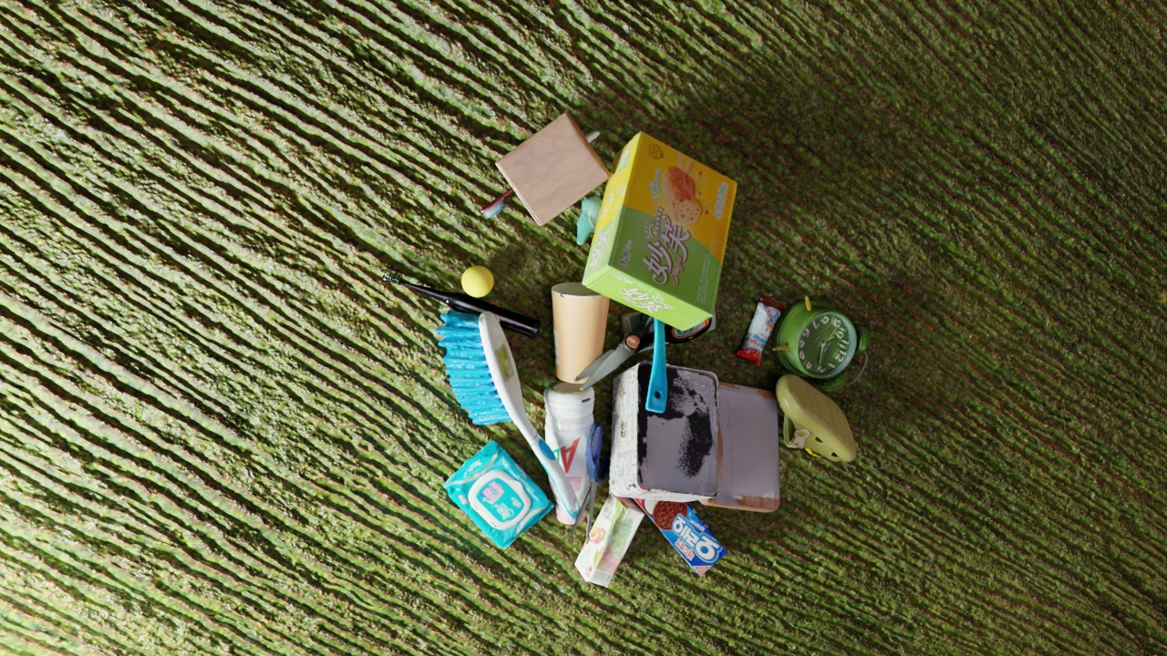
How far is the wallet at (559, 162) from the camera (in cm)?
106.1
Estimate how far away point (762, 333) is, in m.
1.20
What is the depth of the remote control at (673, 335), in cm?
117.2
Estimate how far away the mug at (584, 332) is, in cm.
110.8
